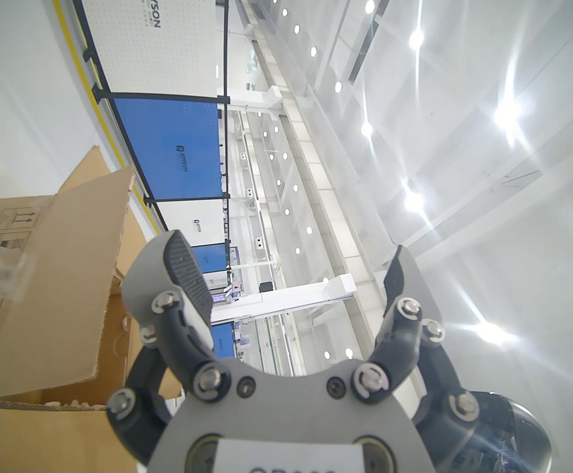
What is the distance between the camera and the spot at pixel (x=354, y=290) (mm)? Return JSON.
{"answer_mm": 5417}

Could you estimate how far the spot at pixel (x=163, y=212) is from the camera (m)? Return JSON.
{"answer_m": 3.142}

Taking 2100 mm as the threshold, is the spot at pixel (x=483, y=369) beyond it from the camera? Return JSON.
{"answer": true}

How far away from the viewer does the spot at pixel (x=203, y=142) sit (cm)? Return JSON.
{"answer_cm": 236.7}

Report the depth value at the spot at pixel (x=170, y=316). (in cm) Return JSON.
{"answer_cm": 7.2}

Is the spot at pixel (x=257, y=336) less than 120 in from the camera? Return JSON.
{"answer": false}

